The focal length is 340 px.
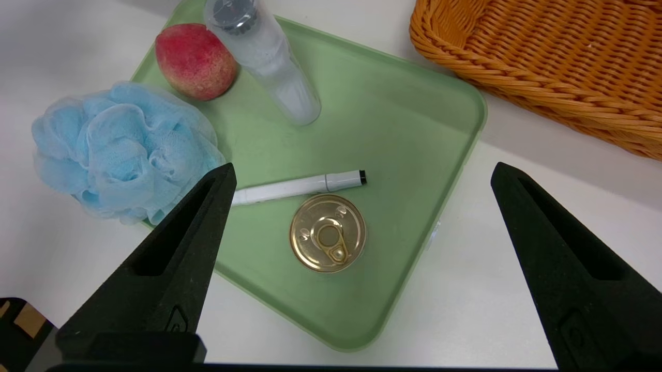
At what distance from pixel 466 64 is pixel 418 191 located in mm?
117

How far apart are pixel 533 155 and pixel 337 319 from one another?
0.228m

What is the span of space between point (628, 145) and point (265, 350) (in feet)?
1.175

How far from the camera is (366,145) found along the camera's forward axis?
1.083ft

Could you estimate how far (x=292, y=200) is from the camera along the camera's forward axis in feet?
1.088

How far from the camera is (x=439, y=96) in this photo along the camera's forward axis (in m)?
0.327

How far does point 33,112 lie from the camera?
432 millimetres

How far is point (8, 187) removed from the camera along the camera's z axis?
1.347ft

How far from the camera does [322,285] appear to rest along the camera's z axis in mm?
307

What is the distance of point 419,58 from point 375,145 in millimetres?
103

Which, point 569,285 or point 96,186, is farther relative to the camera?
point 96,186

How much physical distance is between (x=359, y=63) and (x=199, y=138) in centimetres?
18.0

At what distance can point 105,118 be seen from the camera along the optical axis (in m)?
0.267

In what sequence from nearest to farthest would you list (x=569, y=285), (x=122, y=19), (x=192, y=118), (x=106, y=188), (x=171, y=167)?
(x=569, y=285), (x=106, y=188), (x=171, y=167), (x=192, y=118), (x=122, y=19)

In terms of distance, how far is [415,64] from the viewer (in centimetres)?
33.0

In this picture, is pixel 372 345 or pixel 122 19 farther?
pixel 122 19

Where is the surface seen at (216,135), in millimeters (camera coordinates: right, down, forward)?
(-128, -58, 367)

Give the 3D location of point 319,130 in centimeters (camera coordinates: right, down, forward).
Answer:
(-1.4, -5.9, 34.4)

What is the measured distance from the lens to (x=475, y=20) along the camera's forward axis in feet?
1.063

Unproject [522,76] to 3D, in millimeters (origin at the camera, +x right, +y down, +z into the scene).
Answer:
(129, -77, 229)

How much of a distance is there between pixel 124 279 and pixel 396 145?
28.1cm

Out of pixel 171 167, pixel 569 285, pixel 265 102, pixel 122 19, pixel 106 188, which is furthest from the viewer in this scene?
pixel 122 19

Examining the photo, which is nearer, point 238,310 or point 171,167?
point 171,167
